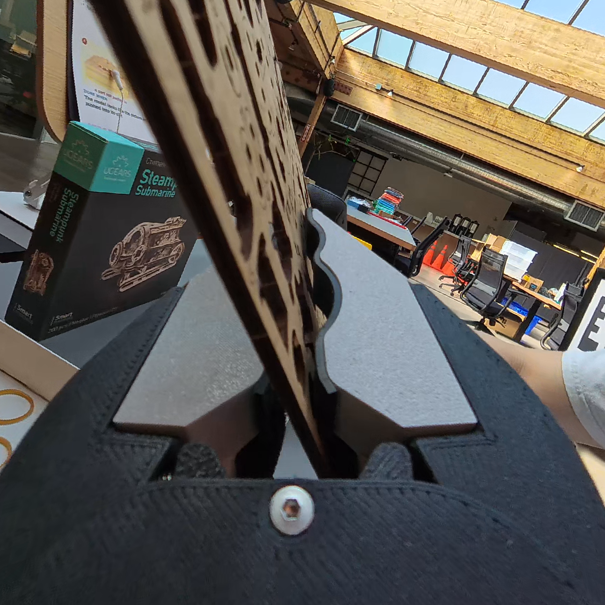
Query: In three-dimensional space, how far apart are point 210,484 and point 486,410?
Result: approx. 47mm
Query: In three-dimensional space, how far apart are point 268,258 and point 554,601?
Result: approx. 58mm
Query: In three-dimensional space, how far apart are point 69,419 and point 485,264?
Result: approx. 4595mm
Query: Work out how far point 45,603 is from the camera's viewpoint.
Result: approx. 48mm
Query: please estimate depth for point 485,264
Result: approx. 4148mm
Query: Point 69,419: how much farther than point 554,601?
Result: approx. 21mm
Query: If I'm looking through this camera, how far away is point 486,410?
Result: approx. 70mm
